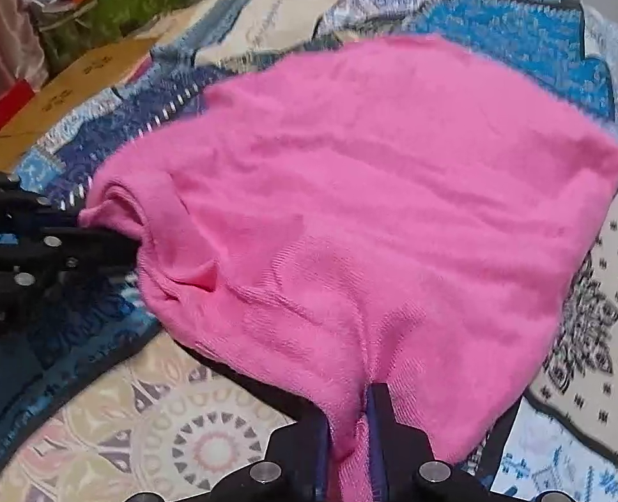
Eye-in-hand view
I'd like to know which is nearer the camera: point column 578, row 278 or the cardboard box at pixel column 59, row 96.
point column 578, row 278
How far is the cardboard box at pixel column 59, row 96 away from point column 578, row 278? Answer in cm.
approx. 92.9 cm
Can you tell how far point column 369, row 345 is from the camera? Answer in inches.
approx. 4.5 in
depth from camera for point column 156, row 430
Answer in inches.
approx. 4.5 in
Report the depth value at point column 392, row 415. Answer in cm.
approx. 9.2 cm
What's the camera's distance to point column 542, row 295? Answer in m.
approx. 0.143 m
